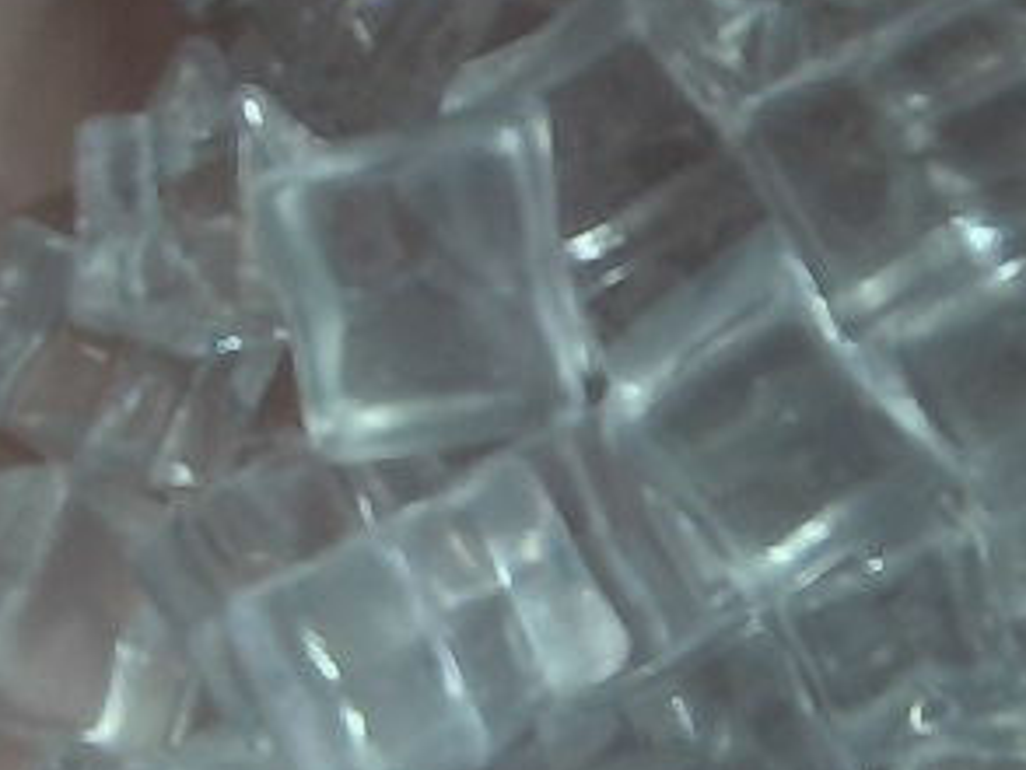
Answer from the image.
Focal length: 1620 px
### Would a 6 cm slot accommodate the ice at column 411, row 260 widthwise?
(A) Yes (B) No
A

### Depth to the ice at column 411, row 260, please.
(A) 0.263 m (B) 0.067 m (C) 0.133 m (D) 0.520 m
C

